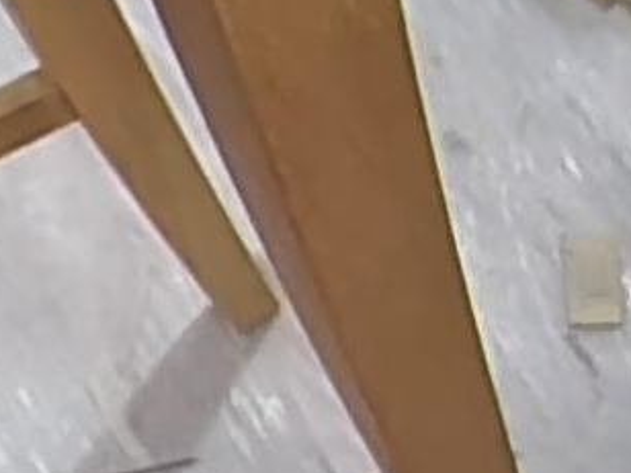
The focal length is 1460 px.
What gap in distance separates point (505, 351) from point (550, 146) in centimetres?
14.9

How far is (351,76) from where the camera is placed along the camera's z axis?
1.128ft

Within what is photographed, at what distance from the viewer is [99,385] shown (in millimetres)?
870

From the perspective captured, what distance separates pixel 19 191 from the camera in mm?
918

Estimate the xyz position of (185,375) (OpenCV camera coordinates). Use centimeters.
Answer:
(-7.7, 8.2, 86.8)

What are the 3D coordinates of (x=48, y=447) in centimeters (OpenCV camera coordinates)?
(-15.4, 12.2, 85.5)

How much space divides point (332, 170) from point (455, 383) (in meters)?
0.13

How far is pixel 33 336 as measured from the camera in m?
0.89

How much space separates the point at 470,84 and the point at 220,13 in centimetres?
69.7

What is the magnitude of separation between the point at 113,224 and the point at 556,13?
33.6 cm

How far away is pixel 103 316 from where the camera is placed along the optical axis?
89.0 centimetres

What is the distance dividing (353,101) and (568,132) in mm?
615

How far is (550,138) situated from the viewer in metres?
0.95

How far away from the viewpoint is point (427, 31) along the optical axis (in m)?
1.01

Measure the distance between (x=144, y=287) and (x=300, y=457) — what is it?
5.89 inches

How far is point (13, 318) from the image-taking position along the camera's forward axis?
89.1cm

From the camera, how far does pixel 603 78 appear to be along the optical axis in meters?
0.96

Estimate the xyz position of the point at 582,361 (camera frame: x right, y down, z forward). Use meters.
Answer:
(0.159, 0.074, 0.858)
